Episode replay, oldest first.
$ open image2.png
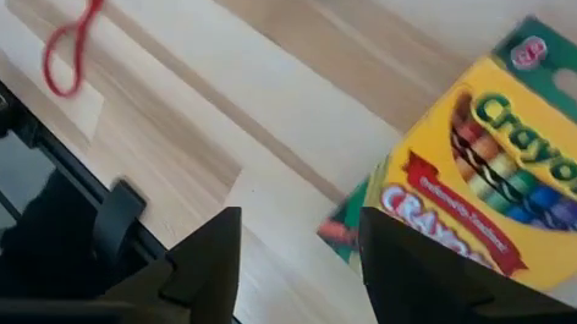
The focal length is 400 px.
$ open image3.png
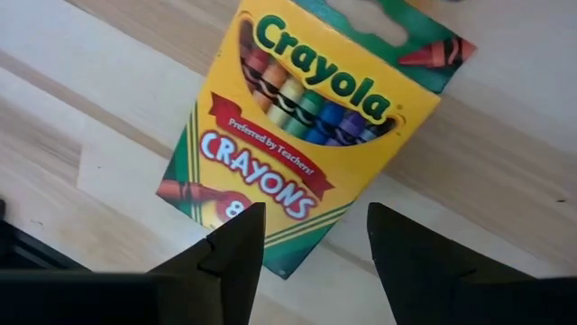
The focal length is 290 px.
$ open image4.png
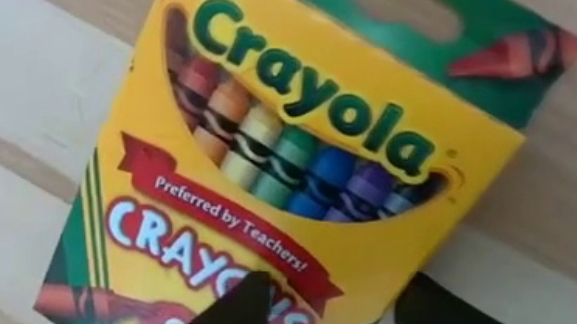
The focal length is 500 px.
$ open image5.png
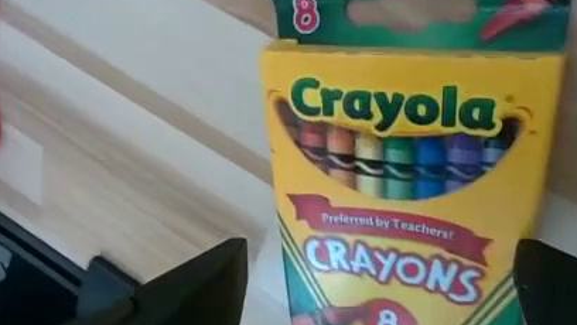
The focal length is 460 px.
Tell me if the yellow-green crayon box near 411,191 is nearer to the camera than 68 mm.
No.
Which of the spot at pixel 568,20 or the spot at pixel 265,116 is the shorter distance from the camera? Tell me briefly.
Should be the spot at pixel 568,20.
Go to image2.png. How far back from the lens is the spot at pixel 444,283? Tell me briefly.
67 mm.
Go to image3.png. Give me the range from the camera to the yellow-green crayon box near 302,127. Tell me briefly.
100 mm or so.
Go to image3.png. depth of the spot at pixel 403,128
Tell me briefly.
Its depth is about 93 mm.
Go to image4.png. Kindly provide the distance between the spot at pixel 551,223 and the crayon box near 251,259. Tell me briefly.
Straight line: 60 mm.
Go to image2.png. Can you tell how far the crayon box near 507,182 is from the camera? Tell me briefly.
About 137 mm from the camera.
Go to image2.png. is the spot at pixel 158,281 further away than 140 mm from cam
No.
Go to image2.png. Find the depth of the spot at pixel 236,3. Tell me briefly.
About 180 mm.
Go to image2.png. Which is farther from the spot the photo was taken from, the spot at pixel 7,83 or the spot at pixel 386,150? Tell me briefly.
Probably the spot at pixel 7,83.
